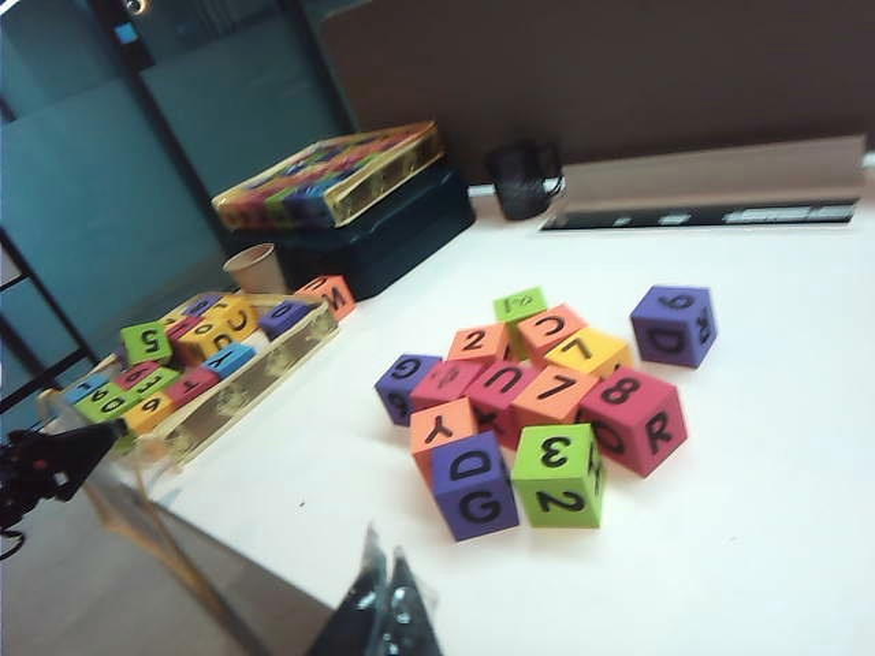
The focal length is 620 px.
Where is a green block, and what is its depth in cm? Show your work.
Pixel: (557, 474)
Opposite edges: (558, 425), (558, 526)
Apparent size = 526 - 425 = 101 px
Actual size ≈ 6.9 cm
Depth = focal length · actual size / apparent size = 620 · 6.9 / 101 = 42.4 cm
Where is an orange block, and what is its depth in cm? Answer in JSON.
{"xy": [551, 397], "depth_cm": 47.6}
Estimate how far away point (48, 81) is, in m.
2.585
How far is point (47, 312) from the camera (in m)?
2.653
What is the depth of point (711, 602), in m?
0.355
